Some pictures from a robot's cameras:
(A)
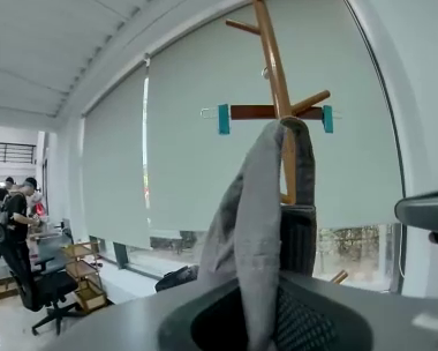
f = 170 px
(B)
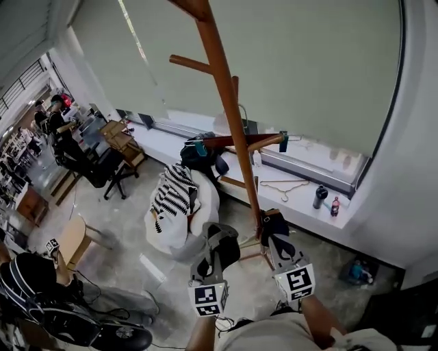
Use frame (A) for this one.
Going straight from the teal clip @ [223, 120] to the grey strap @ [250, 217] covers 28.2 cm.
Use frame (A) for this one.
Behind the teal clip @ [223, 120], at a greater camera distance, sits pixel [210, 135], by 79.3 cm.
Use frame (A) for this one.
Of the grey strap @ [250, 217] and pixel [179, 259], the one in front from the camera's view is the grey strap @ [250, 217].
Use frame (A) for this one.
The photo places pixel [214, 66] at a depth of 114.2 cm.
